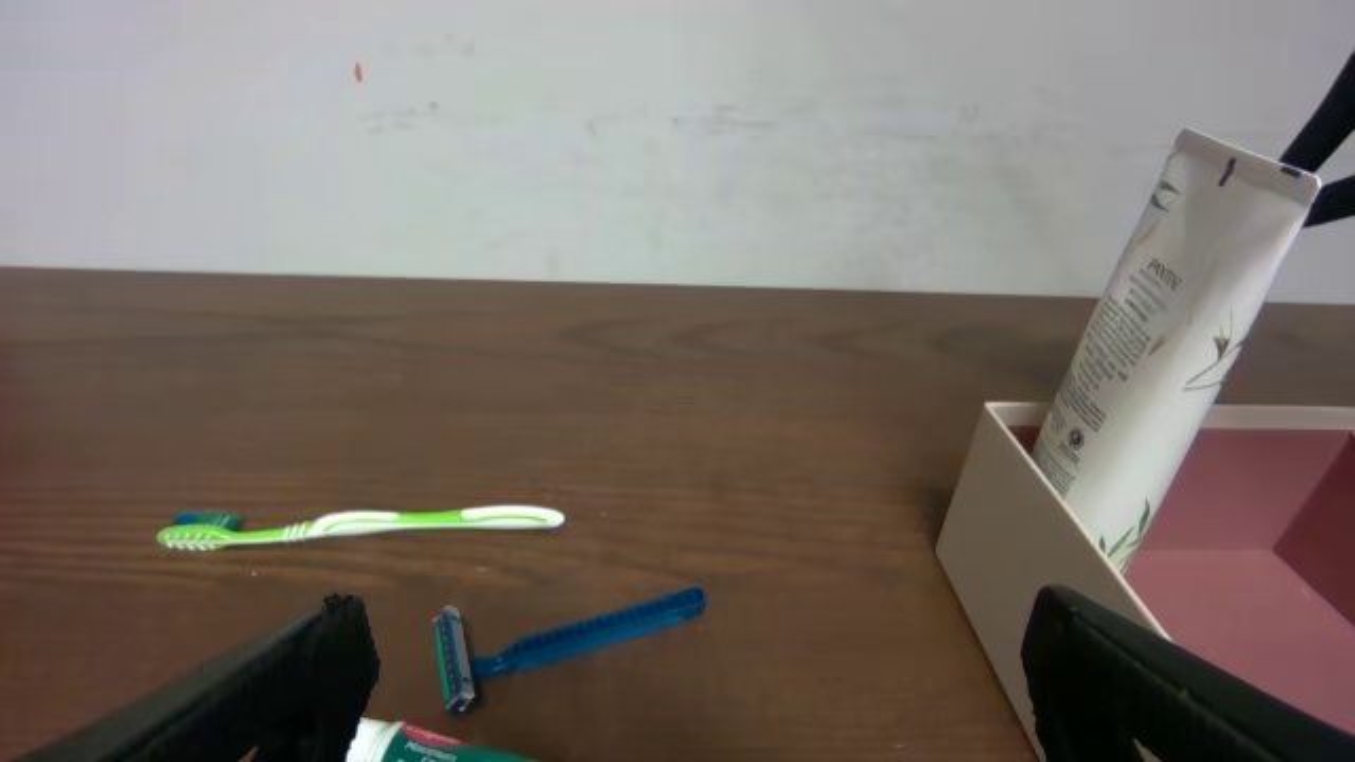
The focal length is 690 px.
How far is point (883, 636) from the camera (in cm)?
30.6
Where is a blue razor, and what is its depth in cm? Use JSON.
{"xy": [585, 636], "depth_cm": 29.0}
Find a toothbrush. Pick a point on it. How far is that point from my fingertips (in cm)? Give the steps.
Where the fingertips would meet: at (676, 625), depth ≈ 9.5 cm
Toothbrush: at (204, 530), depth ≈ 33.0 cm
Ahead = object depth - fingertip depth = 33.0 - 9.5 = 23.5 cm
Right of the fingertips ≈ -23.1 cm
Down from the fingertips ≈ 3.8 cm
Straight-line distance = √(ahead² + right² + down²) = √(23.5² + (-23.1)² + 3.8²) = 33.2 cm
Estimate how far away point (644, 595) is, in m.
0.319
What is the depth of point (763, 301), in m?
0.603
